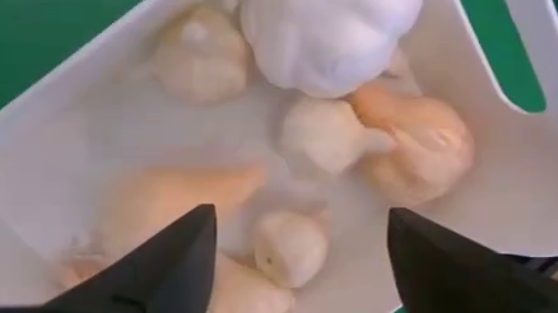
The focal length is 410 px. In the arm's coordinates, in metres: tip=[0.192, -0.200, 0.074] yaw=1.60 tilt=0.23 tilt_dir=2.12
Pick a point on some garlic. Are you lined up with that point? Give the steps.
Garlic: at (331, 5)
Spot straight below the gripper: (256, 153)
Error right in the picture ~ 0.016 m
Error up in the picture ~ 0.058 m
Picture right, in the arm's axes = (cos(yaw), sin(yaw)) = (cos(1.60), sin(1.60)) = (-0.029, 1.000)
Picture up, in the arm's axes = (-sin(yaw), cos(yaw)) = (-1.000, -0.029)
Move = error right * picture right + error up * picture up = 0.016 * (-0.029, 1.000) + 0.058 * (-1.000, -0.029) = (-0.058, 0.014) m
New position = tip + move = (0.192, -0.200) + (-0.058, 0.014) = (0.134, -0.186) m
Distance to move = sqrt((-0.058)**2 + 0.014**2) = 0.060 m
Lined up (within 0.02 m)? 0.060 >= 0.02, so no
